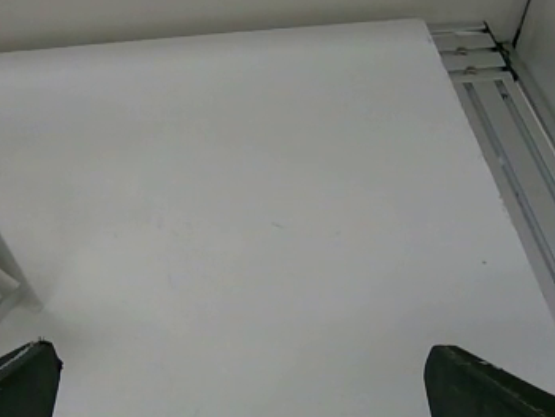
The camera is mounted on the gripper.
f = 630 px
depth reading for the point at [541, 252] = 0.49 metres
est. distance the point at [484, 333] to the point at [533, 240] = 0.11 metres
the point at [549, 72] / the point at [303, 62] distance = 0.24 metres
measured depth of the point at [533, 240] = 0.49 metres
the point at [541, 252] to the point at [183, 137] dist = 0.30 metres
